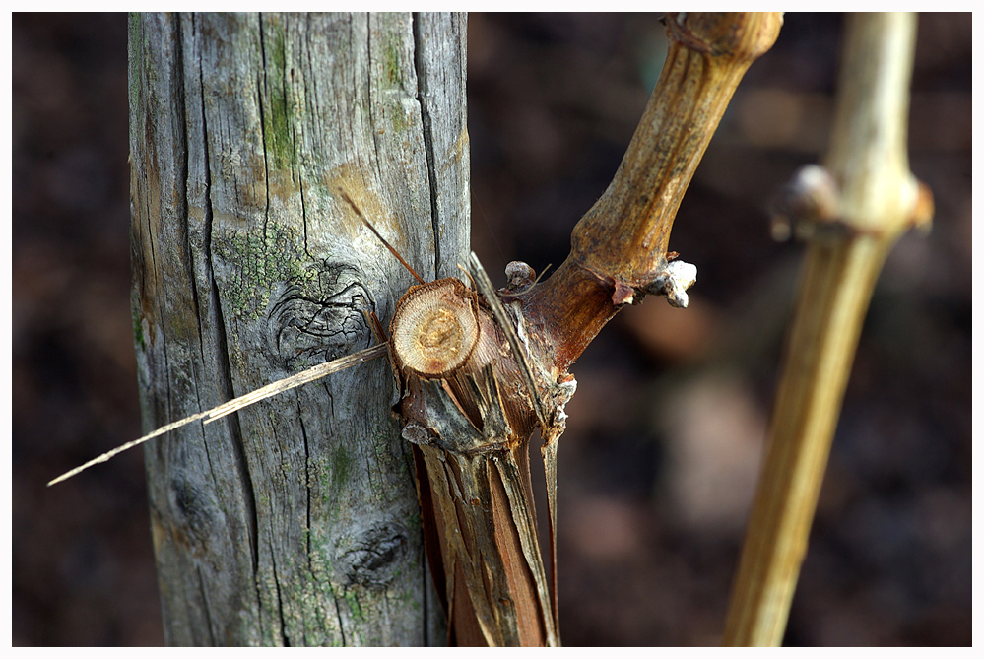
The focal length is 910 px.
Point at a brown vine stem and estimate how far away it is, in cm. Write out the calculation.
Location: (827, 309)
Endpoints: (754, 644), (896, 14)
Apparent size = sqrt((896 - 754)**2 + (644 - 14)**2) = 646 px
Physical size ~ 12.5 cm
Distance from the camera = focal length * physical size / apparent size = 910 * 12.5 / 646 = 17.6 cm
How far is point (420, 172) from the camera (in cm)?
26.1
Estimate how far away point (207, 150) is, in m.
0.25
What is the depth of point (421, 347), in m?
0.26
